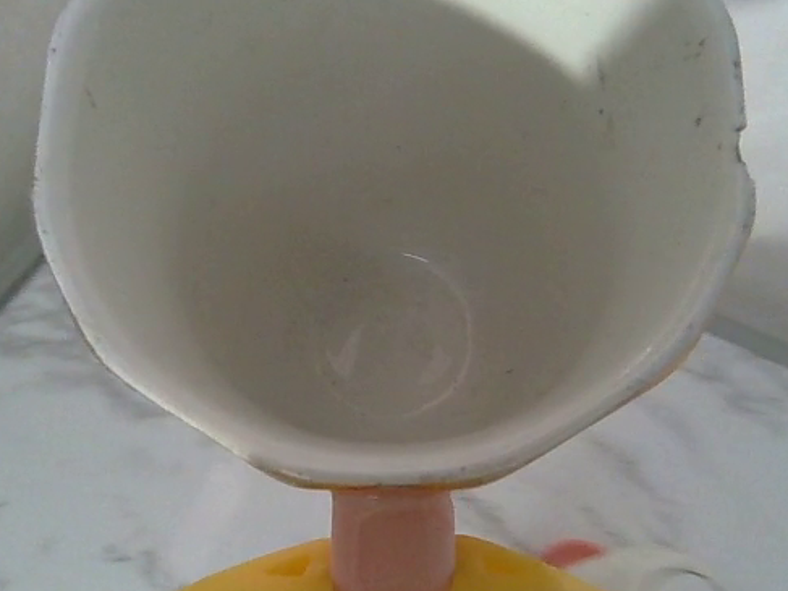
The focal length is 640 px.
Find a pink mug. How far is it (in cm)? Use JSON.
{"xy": [390, 233], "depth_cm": 12.9}
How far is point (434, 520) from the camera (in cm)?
7.6
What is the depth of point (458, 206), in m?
0.122
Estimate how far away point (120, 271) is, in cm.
7.6
